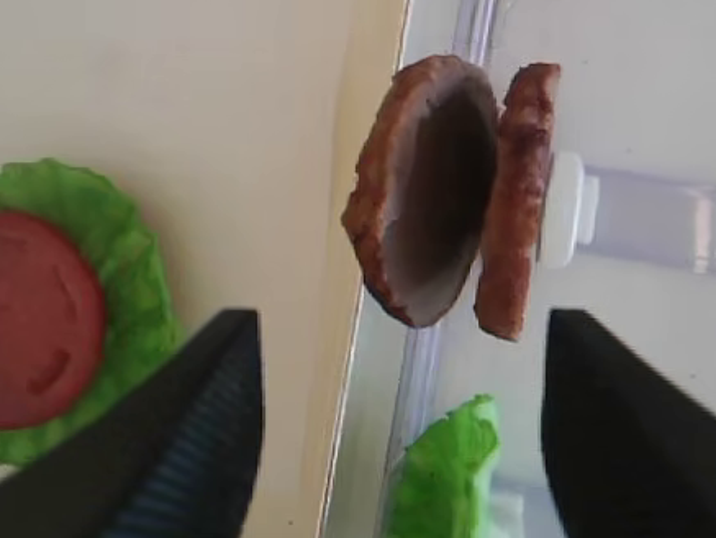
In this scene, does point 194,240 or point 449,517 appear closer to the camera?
point 449,517

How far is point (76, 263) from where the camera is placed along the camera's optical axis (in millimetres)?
319

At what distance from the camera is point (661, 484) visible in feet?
0.247

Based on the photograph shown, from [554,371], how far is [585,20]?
0.731 ft

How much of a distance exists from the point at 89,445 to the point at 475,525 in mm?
174

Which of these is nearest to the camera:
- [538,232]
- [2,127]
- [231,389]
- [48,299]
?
[231,389]

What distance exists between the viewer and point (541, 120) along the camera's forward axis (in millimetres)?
219

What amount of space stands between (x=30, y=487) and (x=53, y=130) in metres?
0.302

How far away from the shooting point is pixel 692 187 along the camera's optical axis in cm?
29.4

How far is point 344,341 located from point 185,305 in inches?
2.73

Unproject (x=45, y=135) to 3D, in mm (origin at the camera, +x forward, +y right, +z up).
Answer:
(350, -134, 58)

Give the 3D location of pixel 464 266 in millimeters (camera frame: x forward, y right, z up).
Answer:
(290, 39, 1)

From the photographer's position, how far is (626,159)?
0.298 m

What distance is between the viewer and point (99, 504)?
2.82 inches

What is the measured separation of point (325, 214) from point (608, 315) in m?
0.119

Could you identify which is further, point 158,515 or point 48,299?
point 48,299

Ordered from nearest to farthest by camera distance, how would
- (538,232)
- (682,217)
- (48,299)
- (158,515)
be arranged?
(158,515)
(538,232)
(682,217)
(48,299)

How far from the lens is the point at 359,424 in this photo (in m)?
0.329

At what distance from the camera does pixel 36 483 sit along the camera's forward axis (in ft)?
0.251

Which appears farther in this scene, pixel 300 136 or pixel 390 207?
pixel 300 136

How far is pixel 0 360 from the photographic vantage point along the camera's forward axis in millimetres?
330

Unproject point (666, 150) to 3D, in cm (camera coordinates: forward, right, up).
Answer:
(29.5, 11.7, 4.5)

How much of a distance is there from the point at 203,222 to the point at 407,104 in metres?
0.135
